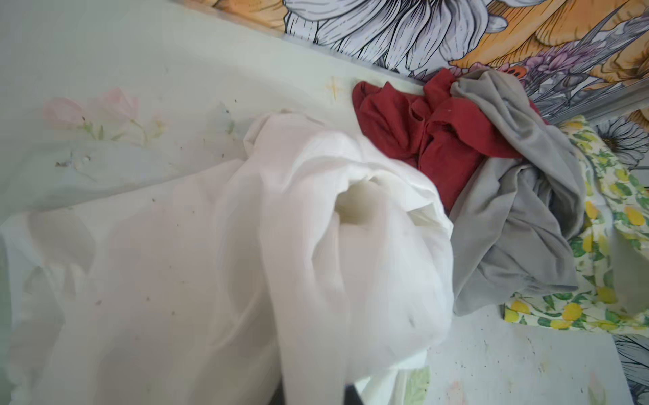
- estimated depth of the point at (x=530, y=272) (centimeters): 26.1
- the point at (x=550, y=165) distance from viewpoint (centimeters): 27.9
- the point at (x=179, y=243) depth (from camera) (centimeters): 19.2
